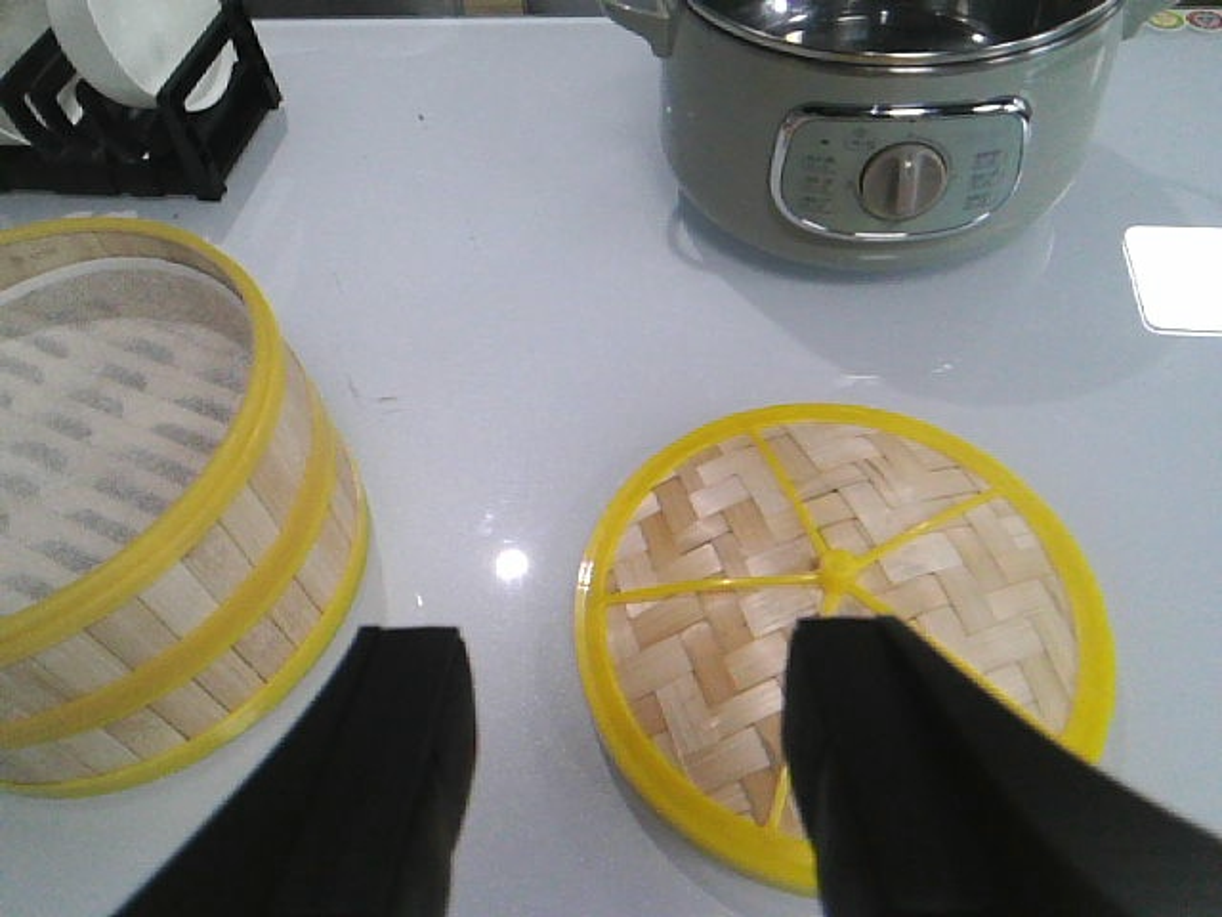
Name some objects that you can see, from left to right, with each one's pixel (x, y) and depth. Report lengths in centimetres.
1. black dish rack: [81, 142], 63.9 cm
2. bamboo steamer basket: [184, 524], 31.9 cm
3. bamboo steamer basket: [695, 579], 39.6 cm

